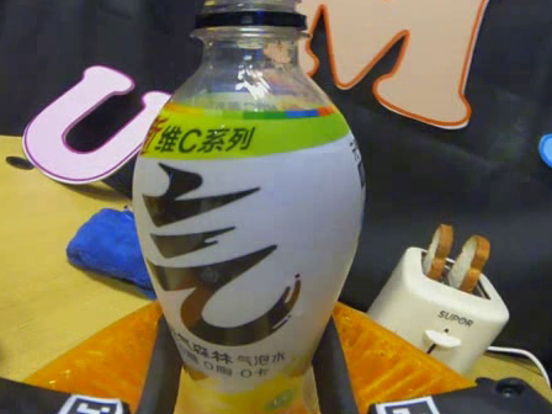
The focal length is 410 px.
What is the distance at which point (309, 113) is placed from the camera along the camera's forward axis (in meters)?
0.08

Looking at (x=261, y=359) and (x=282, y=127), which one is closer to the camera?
(x=282, y=127)

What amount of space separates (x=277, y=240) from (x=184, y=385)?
8.2 centimetres

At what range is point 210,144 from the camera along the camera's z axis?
75mm

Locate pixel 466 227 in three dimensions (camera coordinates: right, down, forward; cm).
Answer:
(28.2, 4.5, 54.0)

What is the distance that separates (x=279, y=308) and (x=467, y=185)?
529mm

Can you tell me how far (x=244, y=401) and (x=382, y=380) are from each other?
0.149 ft

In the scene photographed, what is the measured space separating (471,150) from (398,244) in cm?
19.4

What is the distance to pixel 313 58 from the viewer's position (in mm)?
600

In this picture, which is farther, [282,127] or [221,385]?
[221,385]

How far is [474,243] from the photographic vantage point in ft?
1.30

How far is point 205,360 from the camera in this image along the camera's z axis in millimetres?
103

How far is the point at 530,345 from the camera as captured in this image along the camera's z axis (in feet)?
1.66

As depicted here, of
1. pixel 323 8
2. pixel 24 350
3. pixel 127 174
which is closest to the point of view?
pixel 24 350

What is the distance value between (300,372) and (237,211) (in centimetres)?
7.2

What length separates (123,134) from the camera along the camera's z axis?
0.71 m

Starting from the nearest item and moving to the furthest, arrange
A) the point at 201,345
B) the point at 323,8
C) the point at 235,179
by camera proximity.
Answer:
the point at 235,179 → the point at 201,345 → the point at 323,8

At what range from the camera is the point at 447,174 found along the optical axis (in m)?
0.54

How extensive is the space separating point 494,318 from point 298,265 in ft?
1.04

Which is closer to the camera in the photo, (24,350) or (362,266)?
(24,350)

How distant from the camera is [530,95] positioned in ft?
1.54

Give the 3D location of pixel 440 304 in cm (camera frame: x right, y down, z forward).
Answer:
(14.6, 10.6, 32.6)

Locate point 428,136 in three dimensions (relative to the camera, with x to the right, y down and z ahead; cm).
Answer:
(22.8, -11.1, 54.7)
